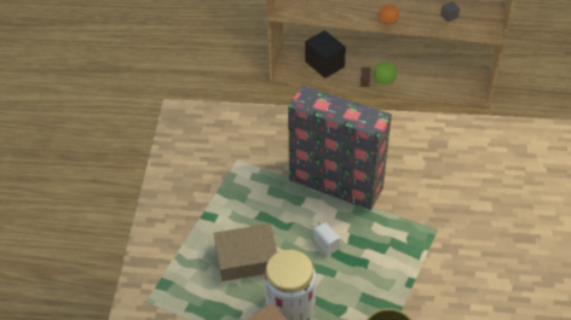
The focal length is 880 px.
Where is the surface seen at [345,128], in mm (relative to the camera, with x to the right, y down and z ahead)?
(98, -51, 1452)

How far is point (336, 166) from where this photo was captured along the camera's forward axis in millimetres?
1534

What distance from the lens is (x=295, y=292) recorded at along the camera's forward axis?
1.351 m

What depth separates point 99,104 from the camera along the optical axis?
2.900m

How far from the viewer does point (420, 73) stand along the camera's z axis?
294.9cm

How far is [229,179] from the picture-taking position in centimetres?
163.5

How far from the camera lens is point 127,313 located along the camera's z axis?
4.765ft

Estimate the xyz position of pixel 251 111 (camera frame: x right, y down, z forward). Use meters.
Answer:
(-0.069, -0.096, 1.747)

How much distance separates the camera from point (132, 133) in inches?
110.75

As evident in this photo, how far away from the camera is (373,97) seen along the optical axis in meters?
2.893

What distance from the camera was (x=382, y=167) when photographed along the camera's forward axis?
1.545 metres
